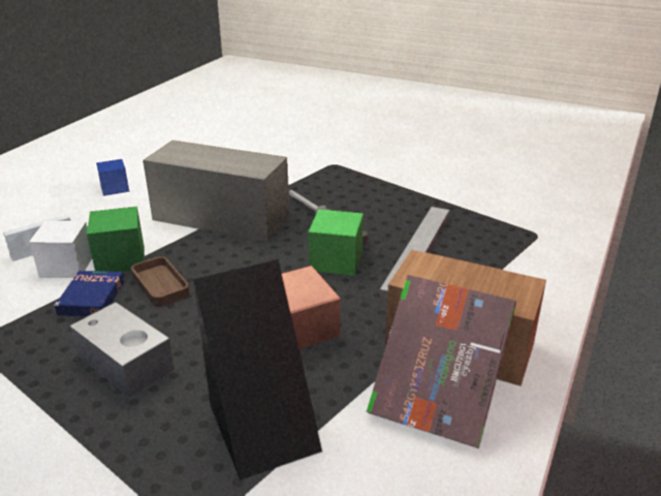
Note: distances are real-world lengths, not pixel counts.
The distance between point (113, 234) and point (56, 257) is 6 cm.
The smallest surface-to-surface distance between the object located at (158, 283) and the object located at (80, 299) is 1 cm.
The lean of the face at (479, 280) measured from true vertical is 90 deg.
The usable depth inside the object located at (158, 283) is 1 cm.
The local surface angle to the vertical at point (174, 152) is 90 deg.
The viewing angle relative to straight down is 59 deg.
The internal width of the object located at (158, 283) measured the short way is 3 cm.
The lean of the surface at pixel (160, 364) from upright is 0 deg.
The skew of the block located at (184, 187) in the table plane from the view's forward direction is 70 deg.
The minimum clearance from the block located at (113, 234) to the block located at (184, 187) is 5 cm.
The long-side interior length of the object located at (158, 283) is 6 cm.
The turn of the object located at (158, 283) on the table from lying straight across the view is 56 deg.
